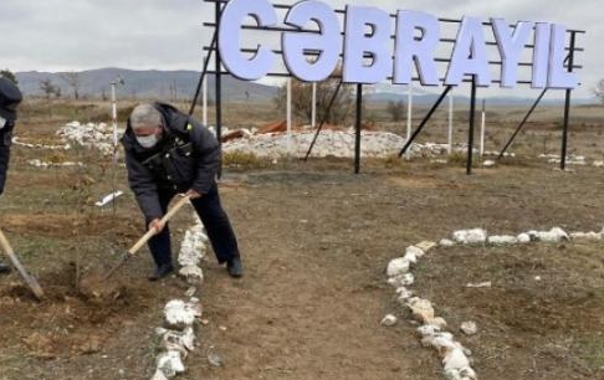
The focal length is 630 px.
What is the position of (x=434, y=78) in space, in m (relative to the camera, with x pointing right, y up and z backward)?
(2.83, 2.38, -13.53)

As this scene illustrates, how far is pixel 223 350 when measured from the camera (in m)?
4.40

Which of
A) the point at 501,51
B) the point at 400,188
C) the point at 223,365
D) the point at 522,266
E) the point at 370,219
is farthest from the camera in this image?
the point at 501,51

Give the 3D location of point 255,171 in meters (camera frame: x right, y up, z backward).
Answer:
(-0.98, 0.38, -13.18)

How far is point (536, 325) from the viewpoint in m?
4.98

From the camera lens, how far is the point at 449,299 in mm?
5524

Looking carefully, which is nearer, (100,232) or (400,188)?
(100,232)

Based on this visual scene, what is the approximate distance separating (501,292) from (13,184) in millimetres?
8155

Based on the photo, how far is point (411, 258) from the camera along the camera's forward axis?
654 cm

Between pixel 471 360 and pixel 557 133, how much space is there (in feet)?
114

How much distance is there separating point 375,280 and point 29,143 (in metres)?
15.1

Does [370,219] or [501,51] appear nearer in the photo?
[370,219]

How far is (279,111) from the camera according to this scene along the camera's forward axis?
27956 millimetres

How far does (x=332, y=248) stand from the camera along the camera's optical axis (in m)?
7.22

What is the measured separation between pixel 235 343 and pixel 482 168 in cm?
1168

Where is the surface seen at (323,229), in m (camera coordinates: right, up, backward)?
(0.28, -0.50, -8.17)

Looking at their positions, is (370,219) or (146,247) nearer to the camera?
(146,247)

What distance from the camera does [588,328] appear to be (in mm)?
4940

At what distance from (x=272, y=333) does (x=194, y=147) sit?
5.43 feet

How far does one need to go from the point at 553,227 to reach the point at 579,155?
14.9 meters

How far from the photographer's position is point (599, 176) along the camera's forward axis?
14.3 meters

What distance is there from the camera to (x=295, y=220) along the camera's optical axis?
8.62 meters

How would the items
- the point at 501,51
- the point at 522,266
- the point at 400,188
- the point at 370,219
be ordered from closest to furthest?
the point at 522,266 → the point at 370,219 → the point at 400,188 → the point at 501,51
